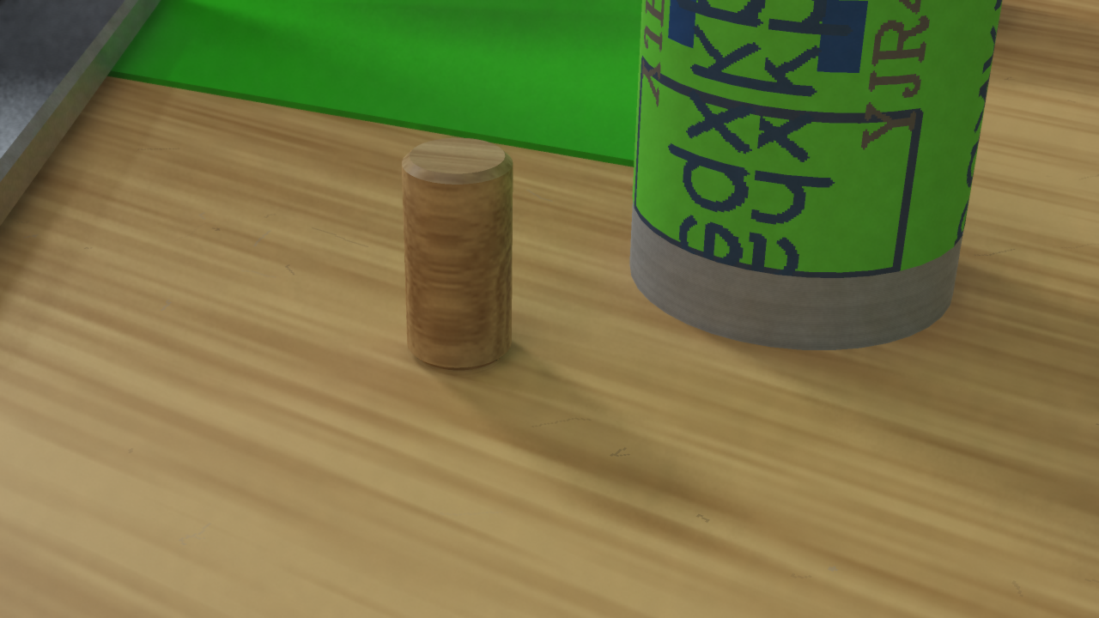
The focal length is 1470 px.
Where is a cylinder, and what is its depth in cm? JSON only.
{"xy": [458, 252], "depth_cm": 25.0}
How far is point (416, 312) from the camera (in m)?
0.259
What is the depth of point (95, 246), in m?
0.305
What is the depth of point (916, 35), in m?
0.246
